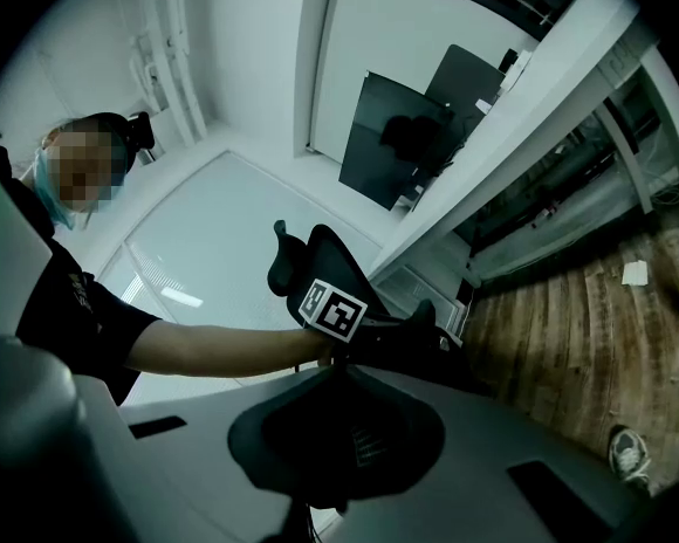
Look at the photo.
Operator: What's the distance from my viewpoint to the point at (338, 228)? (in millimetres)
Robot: Roughly 1226 mm
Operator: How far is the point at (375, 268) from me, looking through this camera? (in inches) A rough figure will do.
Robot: Roughly 32 in
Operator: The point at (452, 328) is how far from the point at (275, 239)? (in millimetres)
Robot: Roughly 1396 mm
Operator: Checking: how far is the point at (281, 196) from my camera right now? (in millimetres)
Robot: Roughly 1252 mm
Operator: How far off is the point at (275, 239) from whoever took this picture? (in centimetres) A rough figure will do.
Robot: Roughly 112 cm
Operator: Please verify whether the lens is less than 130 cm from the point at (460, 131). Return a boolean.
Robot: True
